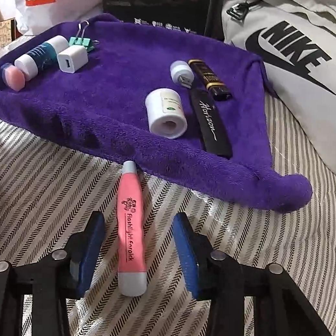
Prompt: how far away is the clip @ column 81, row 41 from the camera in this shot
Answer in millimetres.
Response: 240 millimetres

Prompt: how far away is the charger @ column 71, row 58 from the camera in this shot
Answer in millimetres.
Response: 202 millimetres

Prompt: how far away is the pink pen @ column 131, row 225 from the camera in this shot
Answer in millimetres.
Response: 114 millimetres

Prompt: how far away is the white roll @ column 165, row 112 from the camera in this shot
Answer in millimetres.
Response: 137 millimetres

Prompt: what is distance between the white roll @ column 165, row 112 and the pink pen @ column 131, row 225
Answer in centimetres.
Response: 8.0 centimetres

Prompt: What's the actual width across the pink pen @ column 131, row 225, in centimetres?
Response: 1.5 centimetres

